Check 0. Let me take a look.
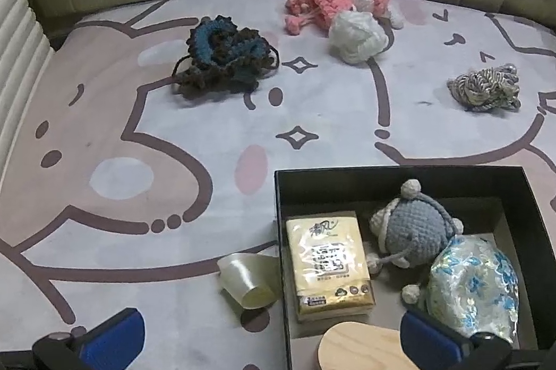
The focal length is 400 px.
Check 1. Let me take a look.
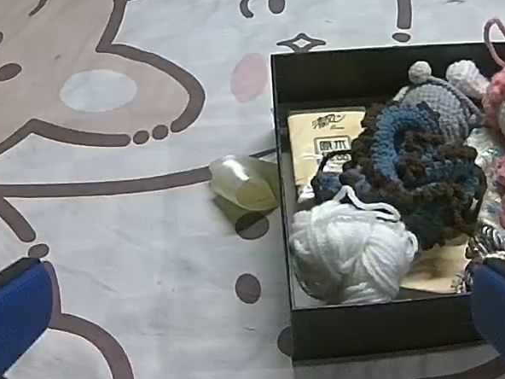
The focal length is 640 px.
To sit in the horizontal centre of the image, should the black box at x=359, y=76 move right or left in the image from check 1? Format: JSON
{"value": "left"}
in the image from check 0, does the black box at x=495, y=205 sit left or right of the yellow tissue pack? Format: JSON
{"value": "right"}
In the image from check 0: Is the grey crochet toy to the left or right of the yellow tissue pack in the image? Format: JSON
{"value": "right"}
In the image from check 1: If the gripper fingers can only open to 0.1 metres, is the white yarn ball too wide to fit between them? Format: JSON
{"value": false}
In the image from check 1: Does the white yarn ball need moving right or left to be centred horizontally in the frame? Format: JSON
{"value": "left"}
